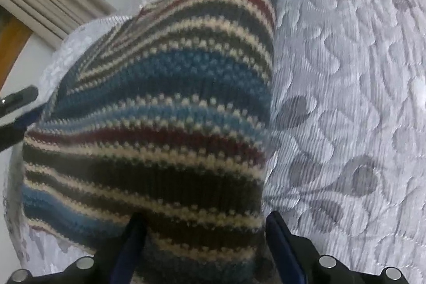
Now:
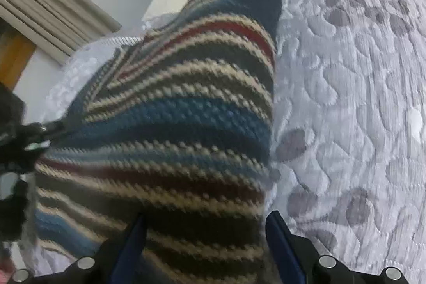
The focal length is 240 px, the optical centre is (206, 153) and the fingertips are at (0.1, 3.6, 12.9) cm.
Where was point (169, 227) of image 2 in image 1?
[160, 189]
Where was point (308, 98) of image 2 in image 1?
[309, 67]
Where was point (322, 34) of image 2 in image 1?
[323, 7]
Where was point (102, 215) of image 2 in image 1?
[89, 183]
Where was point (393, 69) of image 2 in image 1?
[395, 41]
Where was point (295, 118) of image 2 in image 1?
[296, 86]
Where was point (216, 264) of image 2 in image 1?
[212, 232]
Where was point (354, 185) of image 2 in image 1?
[360, 153]
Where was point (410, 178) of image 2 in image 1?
[418, 148]
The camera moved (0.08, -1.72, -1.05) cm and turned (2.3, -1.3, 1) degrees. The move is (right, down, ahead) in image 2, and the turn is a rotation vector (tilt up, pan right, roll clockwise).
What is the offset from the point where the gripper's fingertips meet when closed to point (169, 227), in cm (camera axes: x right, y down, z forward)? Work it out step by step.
Match in image 1: (160, 189)
Lens distortion: small
With the camera's turn undone = (160, 189) rotated by (-2.3, 1.3, -1) degrees = (166, 200)
Disparity in y = 200 - 227 = -27 px
Pixels from centre = 200 - 153 = 47 px
Depth = (focal length * move down - pixels from centre * move ahead) / disparity = (240 * (-1.72) - 47 * (-1.05)) / (-27) = (-412.8 - (-49.35)) / (-27) = -363.45 / (-27) = 13.5 cm
Right of the camera ≈ -2.2 cm
Down from the camera ≈ 4.3 cm
Offset = (right, down, depth) - fingertips = (-2.2, 4.3, 13.5) - (0.1, 3.6, 12.9) = (-2.3, 0.7, 0.6) cm
Between the fingers? maybe
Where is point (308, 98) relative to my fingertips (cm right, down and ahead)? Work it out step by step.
Match in image 1: (309, 67)
Lens distortion: too large to triangulate
Depth ≈ 16.9 cm
Right of the camera ≈ 7.8 cm
Down from the camera ≈ -4.2 cm
Offset = (right, down, depth) - fingertips = (7.8, -4.2, 16.9) - (0.1, 3.6, 12.9) = (7.7, -7.8, 4.0) cm
Between the fingers? no
